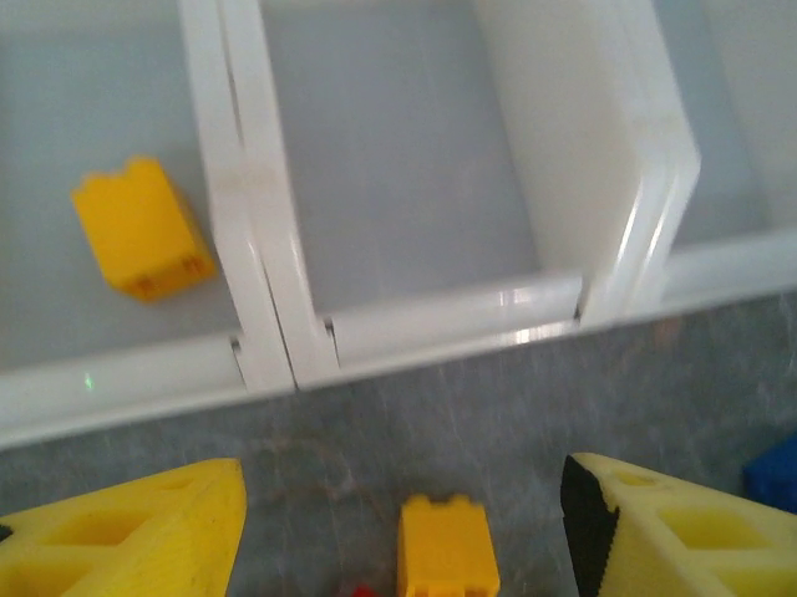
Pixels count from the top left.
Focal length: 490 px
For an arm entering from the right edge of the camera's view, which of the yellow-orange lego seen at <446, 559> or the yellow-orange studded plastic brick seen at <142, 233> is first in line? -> the yellow-orange lego
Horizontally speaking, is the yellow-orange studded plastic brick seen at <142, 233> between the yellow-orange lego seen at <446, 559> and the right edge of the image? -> no
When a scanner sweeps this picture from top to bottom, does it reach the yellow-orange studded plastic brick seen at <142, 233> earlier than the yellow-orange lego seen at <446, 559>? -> yes
